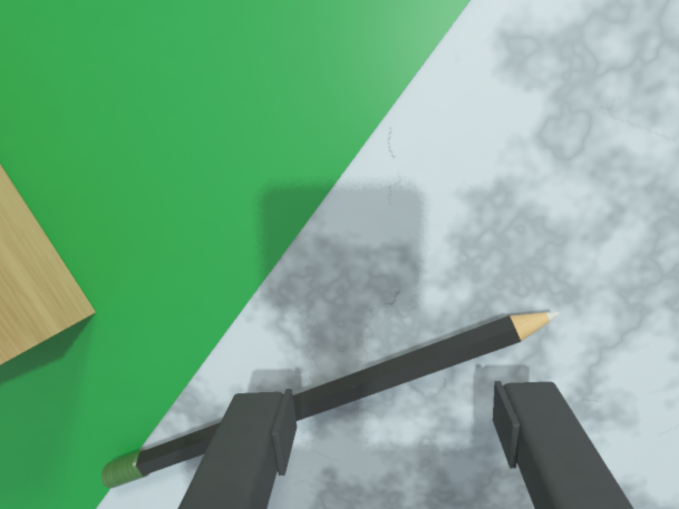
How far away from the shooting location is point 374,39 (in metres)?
0.097

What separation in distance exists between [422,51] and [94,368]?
13.5cm

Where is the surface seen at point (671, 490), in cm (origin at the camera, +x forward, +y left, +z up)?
(11.6, -9.9, -7.0)

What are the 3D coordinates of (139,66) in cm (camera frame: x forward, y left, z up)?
(10.9, 5.0, 4.8)

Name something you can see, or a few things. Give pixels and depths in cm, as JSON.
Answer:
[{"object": "pencil", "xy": [343, 390], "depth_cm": 11.6}]

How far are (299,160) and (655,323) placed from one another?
0.339 feet

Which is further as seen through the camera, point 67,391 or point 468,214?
point 67,391

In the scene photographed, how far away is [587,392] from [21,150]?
17.1 cm

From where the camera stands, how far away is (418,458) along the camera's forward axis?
0.128m

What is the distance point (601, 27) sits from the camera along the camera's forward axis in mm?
88

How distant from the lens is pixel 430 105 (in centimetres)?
9.9

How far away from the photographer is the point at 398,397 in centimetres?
12.3

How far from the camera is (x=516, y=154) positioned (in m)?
0.099

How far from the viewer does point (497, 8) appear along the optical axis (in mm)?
91

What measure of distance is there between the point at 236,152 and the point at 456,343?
7.7 cm

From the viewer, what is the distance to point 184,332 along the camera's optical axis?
0.129 meters
